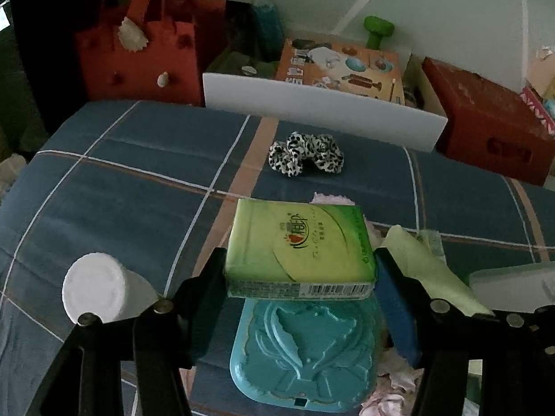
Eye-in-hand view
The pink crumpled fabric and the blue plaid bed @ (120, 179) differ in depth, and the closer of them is the pink crumpled fabric.
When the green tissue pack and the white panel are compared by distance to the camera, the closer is the green tissue pack.
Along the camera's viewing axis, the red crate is 43.5 centimetres out.
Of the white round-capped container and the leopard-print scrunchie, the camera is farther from the leopard-print scrunchie.
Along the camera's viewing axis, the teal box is 12.4 centimetres out.
